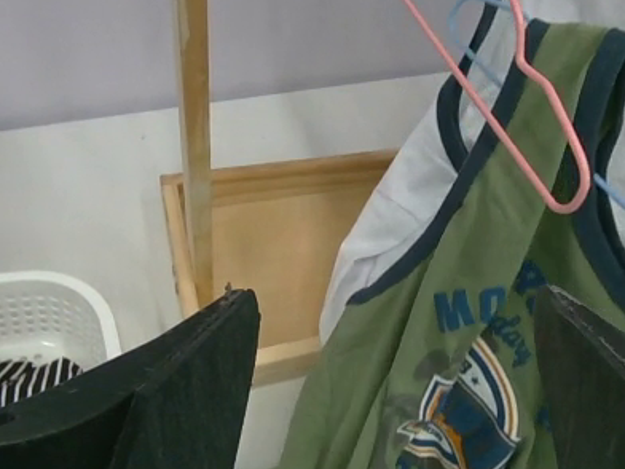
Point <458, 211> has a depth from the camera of 40.5 centimetres.
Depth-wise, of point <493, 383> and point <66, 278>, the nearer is point <493, 383>.
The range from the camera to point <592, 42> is 33.8 centimetres.
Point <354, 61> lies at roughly 87.0 centimetres from the camera.
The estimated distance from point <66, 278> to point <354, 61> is 49.6 centimetres.
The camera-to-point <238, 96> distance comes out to 85.3 centimetres.
